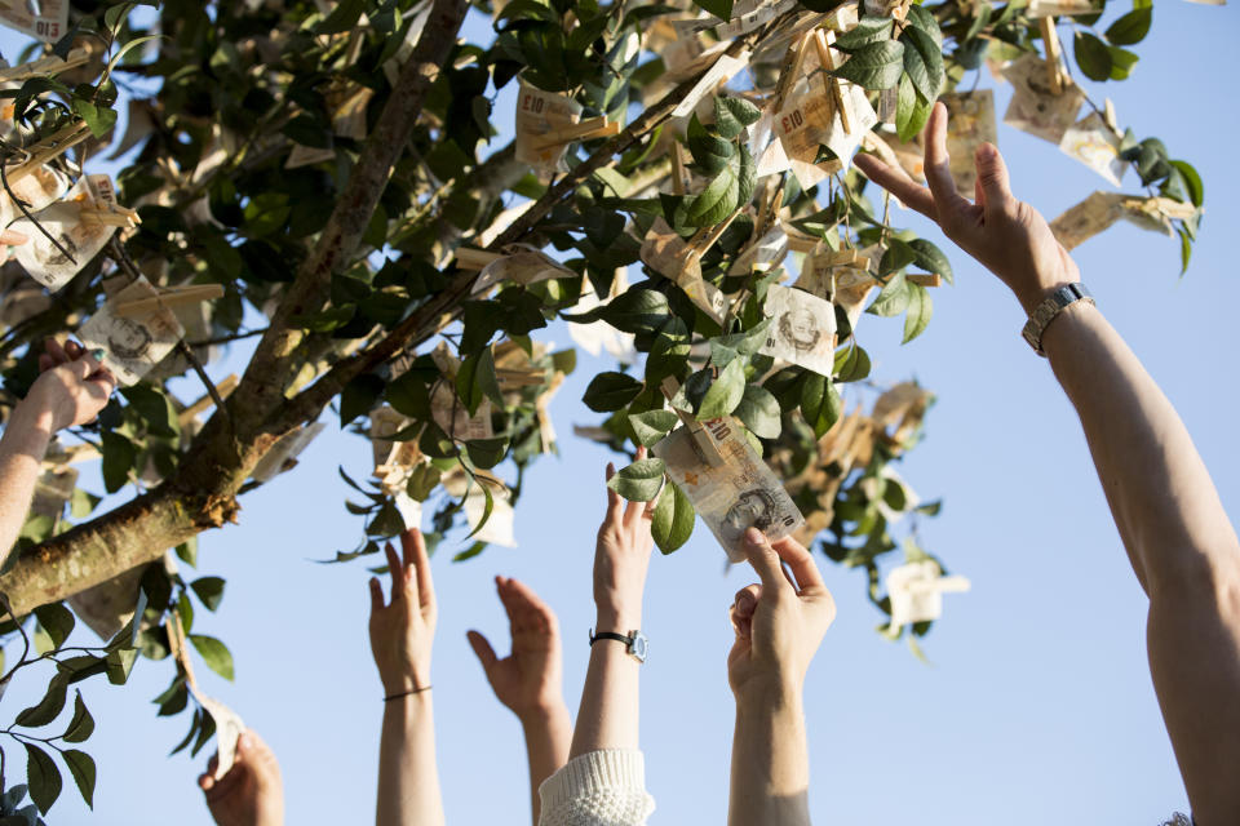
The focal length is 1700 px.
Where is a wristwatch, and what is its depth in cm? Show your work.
Pixel: (1052, 312)
Edges: (1024, 340), (1080, 283)
Apparent size = √((1080 - 1024)² + (340 - 283)²) = 80 px
True size ≈ 5.3 cm
Depth = focal length × true size / apparent size = 1700 × 5.3 / 80 = 112.6 cm
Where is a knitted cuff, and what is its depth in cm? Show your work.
Pixel: (596, 776)
Edges: (539, 791), (645, 763)
Apparent size = √((645 - 539)² + (791 - 763)²) = 110 px
True size ≈ 8.7 cm
Depth = focal length × true size / apparent size = 1700 × 8.7 / 110 = 134.5 cm
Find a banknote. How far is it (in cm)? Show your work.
Pixel: (729, 485)
Edges: (672, 431), (784, 536)
Apparent size = √((784 - 672)² + (536 - 431)²) = 154 px
True size ≈ 11.1 cm
Depth = focal length × true size / apparent size = 1700 × 11.1 / 154 = 122.5 cm
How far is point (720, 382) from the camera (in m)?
1.141
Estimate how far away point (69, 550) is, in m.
1.408
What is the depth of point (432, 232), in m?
1.643
